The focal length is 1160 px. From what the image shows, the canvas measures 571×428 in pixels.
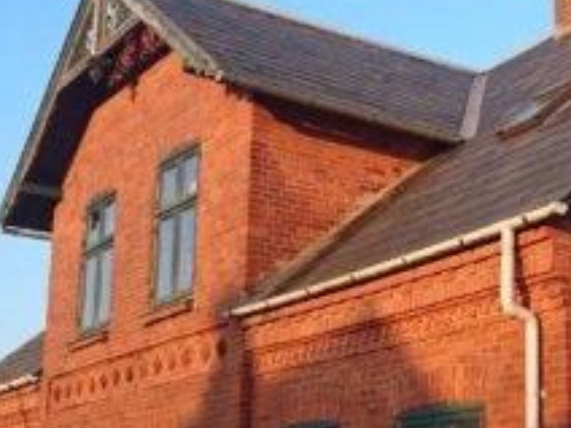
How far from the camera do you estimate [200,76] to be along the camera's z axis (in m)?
13.2

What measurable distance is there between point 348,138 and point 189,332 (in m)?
2.63

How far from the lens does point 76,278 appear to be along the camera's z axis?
1621 cm

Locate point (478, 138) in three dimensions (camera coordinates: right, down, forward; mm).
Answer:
(2024, -804, 12218)

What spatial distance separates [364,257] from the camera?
32.8 feet

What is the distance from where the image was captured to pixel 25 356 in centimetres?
2049

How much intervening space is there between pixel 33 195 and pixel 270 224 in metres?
7.06

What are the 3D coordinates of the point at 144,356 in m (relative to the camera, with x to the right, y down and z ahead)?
(-1.57, 1.63, 13.52)

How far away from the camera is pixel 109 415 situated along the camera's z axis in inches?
564

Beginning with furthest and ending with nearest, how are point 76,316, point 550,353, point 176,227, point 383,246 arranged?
point 76,316, point 176,227, point 383,246, point 550,353

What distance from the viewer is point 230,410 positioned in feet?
37.2

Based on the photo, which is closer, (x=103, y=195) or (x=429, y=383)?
(x=429, y=383)

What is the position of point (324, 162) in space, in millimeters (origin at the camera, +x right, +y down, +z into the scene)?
(417, -527, 12257)

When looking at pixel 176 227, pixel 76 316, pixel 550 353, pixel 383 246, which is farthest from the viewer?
pixel 76 316

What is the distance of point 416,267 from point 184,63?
4.50 m

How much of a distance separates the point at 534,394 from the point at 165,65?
7959 millimetres

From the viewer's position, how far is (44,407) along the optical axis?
54.1 feet

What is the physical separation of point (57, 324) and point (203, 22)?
17.3ft

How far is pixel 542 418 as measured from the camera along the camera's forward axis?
762 centimetres

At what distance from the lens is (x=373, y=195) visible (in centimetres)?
1242

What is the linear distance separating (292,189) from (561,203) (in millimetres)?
4750

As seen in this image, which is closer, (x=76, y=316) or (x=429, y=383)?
(x=429, y=383)

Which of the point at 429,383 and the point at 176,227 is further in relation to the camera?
the point at 176,227
